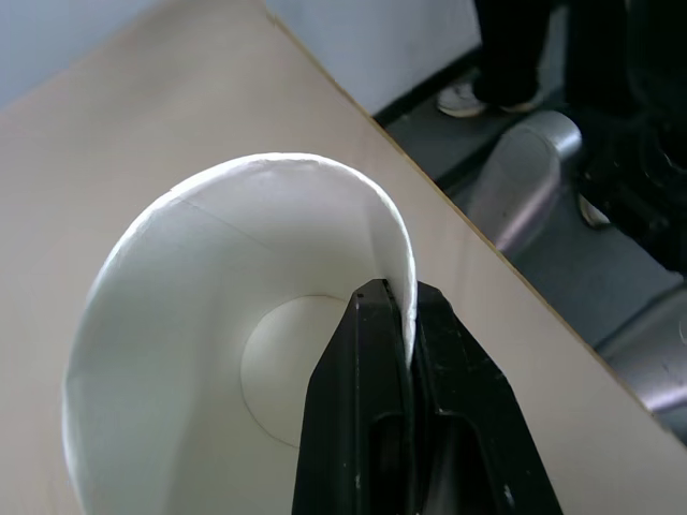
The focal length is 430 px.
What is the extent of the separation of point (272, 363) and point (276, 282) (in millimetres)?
25

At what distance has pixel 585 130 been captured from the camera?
397 mm

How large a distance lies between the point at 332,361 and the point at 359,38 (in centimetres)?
95.3

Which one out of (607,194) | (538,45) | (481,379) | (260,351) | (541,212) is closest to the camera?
(481,379)

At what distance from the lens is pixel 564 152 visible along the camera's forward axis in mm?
398

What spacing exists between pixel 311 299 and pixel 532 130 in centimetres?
36.9

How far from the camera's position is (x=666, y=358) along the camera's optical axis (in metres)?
0.383

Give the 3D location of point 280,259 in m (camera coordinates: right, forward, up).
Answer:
(-0.018, 0.119, 0.000)

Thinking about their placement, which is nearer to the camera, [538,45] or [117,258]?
[117,258]

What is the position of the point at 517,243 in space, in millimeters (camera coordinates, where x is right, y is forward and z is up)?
(199, 484, 19)

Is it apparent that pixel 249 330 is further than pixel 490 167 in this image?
No

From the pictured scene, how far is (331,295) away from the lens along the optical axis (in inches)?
5.18

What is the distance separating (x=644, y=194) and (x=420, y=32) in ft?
2.591

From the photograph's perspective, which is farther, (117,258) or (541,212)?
(541,212)

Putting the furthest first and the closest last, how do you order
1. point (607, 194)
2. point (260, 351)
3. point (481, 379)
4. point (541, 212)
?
point (541, 212) > point (607, 194) > point (260, 351) > point (481, 379)

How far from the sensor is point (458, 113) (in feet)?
3.543

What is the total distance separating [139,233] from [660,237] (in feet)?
1.276

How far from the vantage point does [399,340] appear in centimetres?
6.8

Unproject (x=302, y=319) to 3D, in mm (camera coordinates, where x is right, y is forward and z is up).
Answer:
(-14, 135, -19)

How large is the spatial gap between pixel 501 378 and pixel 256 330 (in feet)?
0.300

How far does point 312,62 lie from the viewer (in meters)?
0.404

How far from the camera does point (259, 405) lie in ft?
0.414

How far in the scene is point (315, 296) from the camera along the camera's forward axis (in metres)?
0.136
